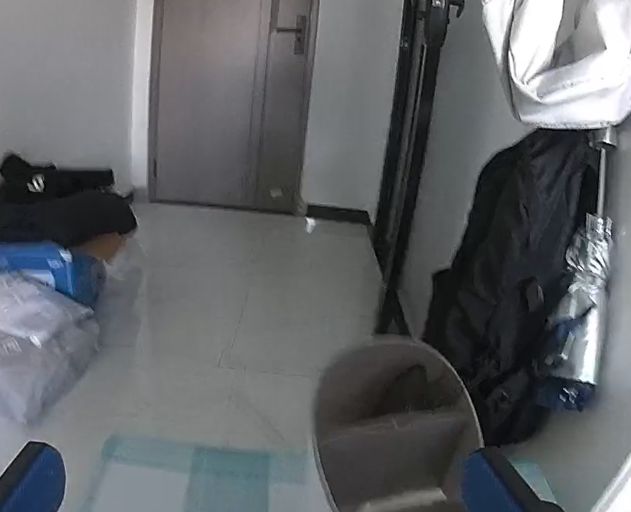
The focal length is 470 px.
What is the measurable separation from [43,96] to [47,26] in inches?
10.36

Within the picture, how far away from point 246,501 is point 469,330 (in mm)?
339

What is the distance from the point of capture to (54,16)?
1.341 metres

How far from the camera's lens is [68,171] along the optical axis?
50.19 inches

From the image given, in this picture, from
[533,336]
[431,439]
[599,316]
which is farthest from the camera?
[533,336]

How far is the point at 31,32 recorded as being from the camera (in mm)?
1220

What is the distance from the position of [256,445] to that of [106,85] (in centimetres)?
176.4

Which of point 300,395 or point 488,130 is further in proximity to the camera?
point 300,395

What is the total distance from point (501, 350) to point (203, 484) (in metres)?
0.376

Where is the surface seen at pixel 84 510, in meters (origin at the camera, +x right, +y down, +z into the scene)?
(-0.183, 0.202, 0.306)

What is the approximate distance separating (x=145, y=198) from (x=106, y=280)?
1.053 metres

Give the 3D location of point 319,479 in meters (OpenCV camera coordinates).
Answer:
(0.004, 0.118, 0.231)

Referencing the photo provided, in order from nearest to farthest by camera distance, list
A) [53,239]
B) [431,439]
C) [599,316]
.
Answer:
1. [431,439]
2. [599,316]
3. [53,239]

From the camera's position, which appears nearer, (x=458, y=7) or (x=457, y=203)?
(x=458, y=7)

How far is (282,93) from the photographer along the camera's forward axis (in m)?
2.362

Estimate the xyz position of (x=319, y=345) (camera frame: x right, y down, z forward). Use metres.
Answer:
(0.014, 0.266, 1.389)

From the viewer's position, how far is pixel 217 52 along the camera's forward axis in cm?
227.8

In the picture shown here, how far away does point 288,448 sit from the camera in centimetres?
96.7

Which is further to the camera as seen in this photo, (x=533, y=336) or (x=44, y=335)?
(x=44, y=335)

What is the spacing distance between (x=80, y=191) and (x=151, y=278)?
0.464 metres

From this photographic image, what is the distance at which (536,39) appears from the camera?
1.480 feet

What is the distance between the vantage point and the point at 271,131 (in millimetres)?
2440

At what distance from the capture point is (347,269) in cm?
196.8
